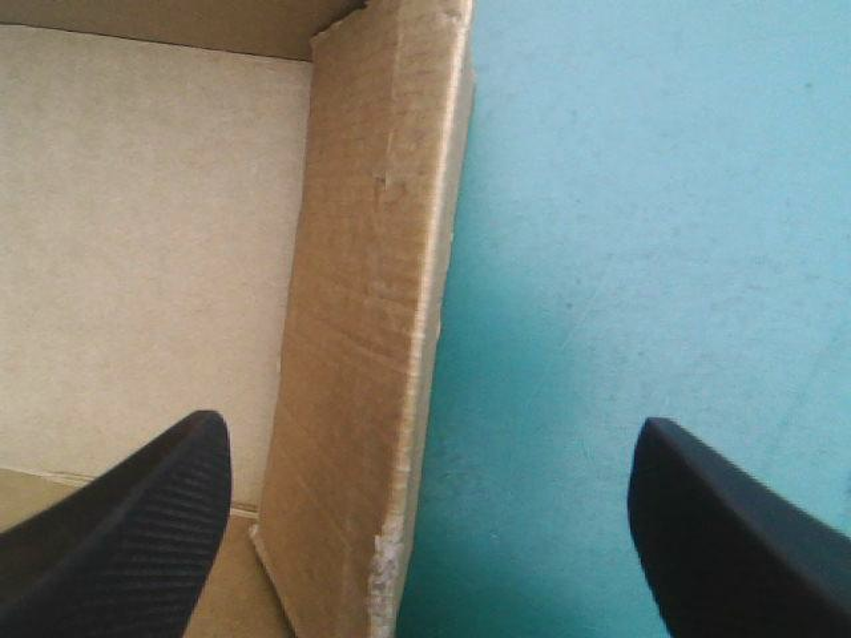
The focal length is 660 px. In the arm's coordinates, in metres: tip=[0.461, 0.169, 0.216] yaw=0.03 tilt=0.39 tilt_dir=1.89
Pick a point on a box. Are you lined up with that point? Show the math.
Box: at (188, 165)
Going straight down, the gripper lands at: (464, 376)
Offset right in the image ≈ -0.109 m
Offset up in the image ≈ 0.079 m
Image right, in the arm's axes = (cos(yaw), sin(yaw)) = (cos(0.03), sin(0.03)) = (1.000, 0.030)
Image up, in the arm's axes = (-sin(yaw), cos(yaw)) = (-0.030, 1.000)
Move = offset right · image right + offset up · image up = -0.109 · (1.000, 0.030) + 0.079 · (-0.030, 1.000) = (-0.111, 0.076) m
New position = tip + move = (0.461, 0.169) + (-0.111, 0.076) = (0.350, 0.245) m
Distance to move = √((-0.111)² + 0.076²) = 0.135 m
Lined up (within 0.02 m)? 0.135 ≥ 0.02, so no
